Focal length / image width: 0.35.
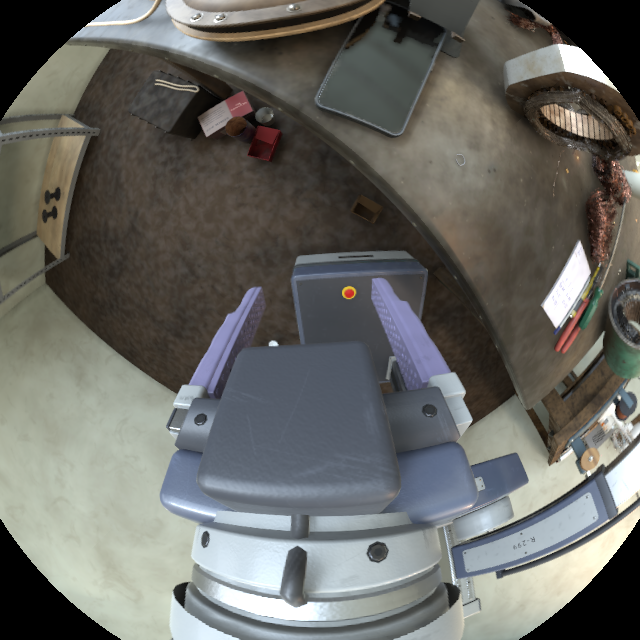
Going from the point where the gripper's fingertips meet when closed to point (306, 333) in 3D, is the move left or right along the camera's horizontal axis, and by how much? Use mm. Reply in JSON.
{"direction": "left", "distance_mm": 49}

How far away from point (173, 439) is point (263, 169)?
1755 millimetres

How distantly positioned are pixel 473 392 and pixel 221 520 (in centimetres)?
206.9

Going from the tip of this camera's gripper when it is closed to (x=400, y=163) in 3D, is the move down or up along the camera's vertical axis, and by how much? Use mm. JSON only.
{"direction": "up", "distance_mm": 114}

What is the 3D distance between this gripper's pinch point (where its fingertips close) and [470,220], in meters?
0.17

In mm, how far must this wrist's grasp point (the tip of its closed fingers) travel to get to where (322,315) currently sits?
646

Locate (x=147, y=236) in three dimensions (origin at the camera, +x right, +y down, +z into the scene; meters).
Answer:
(-0.868, -0.420, 0.857)

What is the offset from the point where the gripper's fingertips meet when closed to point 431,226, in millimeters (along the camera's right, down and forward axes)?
(107, -68, 17)

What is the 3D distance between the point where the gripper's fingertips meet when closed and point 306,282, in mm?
586

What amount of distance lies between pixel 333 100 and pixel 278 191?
2.570 ft

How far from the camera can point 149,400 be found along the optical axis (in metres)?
1.29

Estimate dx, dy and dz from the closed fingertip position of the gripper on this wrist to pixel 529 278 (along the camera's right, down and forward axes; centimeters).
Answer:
(28.0, -3.4, 3.9)

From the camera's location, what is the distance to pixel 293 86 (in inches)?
4.54

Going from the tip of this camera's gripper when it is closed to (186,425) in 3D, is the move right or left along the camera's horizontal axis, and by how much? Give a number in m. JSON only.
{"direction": "left", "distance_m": 0.039}

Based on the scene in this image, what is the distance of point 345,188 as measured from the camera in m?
0.80

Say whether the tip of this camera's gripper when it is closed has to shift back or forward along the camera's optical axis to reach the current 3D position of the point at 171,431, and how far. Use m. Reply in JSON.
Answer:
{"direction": "back", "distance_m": 0.104}

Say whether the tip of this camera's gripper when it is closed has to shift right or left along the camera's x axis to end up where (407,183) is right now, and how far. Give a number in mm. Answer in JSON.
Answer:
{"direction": "right", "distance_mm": 79}

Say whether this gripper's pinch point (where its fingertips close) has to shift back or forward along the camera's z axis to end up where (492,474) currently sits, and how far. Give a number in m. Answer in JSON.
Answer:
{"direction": "forward", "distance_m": 0.103}

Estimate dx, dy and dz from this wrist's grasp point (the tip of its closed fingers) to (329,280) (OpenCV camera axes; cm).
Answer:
(3.3, -10.9, 57.2)

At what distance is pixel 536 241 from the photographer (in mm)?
179
